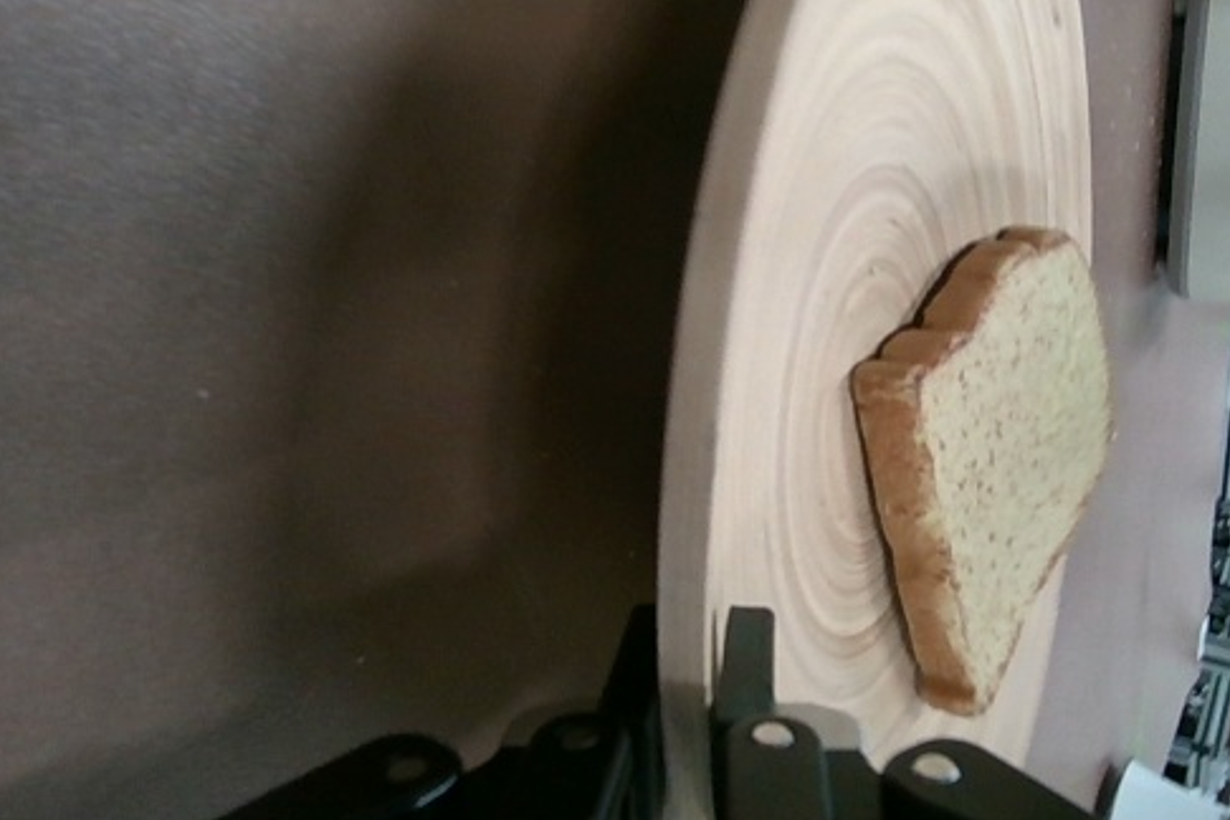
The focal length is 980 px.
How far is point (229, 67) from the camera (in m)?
0.13
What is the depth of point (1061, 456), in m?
0.33
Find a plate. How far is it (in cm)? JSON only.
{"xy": [919, 94], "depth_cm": 26.0}
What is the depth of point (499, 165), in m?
0.17
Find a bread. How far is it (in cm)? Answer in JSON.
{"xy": [1008, 426], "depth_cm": 28.9}
